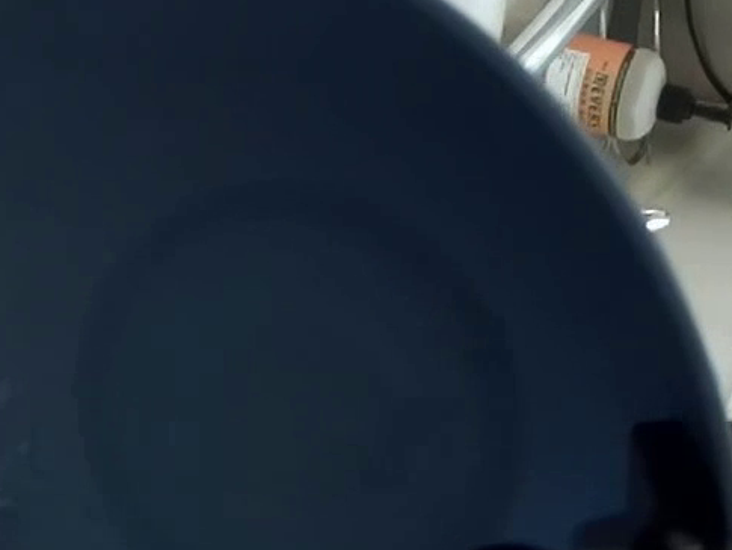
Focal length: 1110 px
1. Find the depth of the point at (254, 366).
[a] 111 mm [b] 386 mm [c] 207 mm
c
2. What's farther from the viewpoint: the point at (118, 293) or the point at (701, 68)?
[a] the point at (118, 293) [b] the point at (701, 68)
b
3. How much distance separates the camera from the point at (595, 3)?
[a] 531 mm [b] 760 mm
a
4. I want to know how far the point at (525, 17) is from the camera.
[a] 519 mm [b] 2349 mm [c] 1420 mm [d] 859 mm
d
